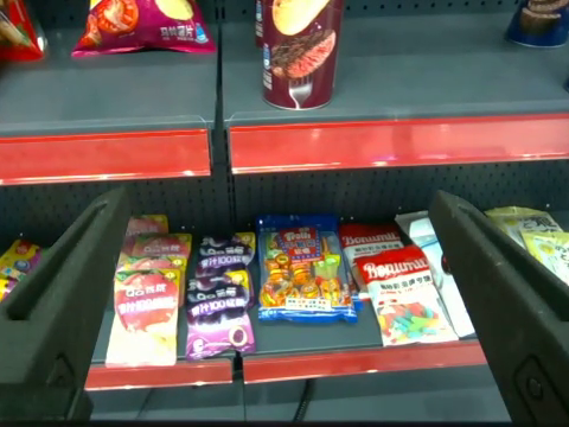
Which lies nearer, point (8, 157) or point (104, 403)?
point (8, 157)

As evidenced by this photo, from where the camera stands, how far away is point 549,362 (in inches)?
3.03

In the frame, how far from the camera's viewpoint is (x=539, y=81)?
39.2 centimetres

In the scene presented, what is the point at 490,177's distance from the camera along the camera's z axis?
812 millimetres

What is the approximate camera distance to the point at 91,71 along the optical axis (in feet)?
1.36

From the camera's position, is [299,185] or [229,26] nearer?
[229,26]

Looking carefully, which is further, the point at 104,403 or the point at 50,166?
the point at 104,403

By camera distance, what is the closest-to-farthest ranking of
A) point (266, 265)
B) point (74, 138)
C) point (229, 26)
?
point (74, 138) < point (229, 26) < point (266, 265)

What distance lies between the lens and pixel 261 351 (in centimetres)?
60.0

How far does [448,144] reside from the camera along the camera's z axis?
1.134 ft

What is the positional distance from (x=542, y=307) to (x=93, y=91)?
1.307 feet

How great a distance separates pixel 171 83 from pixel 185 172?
0.388ft

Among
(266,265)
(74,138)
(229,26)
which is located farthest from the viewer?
(266,265)

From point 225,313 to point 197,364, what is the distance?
91 millimetres

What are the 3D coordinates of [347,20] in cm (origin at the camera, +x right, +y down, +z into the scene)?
(8.9, -27.3, 55.4)

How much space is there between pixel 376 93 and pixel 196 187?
439 mm

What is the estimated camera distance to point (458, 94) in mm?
364

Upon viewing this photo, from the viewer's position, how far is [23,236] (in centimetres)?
74.2

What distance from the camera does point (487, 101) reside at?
354 mm

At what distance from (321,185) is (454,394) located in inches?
26.04

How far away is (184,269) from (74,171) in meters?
0.40

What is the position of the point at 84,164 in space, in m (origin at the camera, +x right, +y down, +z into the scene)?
(-0.172, -0.042, 0.317)

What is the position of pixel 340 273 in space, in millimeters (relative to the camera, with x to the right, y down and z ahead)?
(100, 108, 691)
